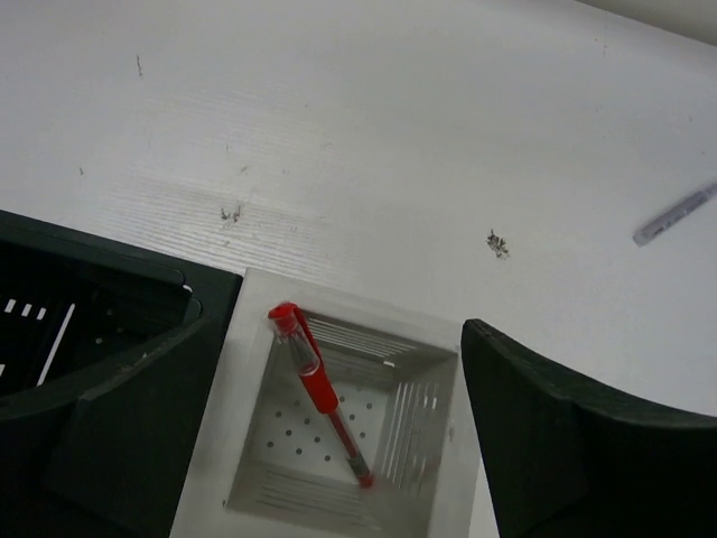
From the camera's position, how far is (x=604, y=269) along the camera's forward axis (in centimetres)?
34.5

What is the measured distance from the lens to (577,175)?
0.36m

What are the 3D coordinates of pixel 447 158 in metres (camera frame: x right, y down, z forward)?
(0.073, -0.092, 0.344)

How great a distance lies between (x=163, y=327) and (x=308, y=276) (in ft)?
0.32

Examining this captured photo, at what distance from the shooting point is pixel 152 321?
25.8 cm

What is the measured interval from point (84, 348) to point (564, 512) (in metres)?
0.26

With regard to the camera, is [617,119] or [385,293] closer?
[385,293]

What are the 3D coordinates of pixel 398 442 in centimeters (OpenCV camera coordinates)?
(2.3, 8.6, 22.7)

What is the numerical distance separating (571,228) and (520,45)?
0.557ft

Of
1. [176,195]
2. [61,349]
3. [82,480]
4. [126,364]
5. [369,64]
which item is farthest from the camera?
[369,64]

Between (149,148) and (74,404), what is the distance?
27.3 cm

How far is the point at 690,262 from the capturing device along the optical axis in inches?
14.20

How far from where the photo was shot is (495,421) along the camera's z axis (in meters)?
0.11

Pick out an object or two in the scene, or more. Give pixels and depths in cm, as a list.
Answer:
- white box [253, 336]: 16.4 cm

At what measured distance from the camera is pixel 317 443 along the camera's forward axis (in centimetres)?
26.2

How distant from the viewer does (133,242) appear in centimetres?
29.0

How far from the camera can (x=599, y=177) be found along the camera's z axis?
0.36m
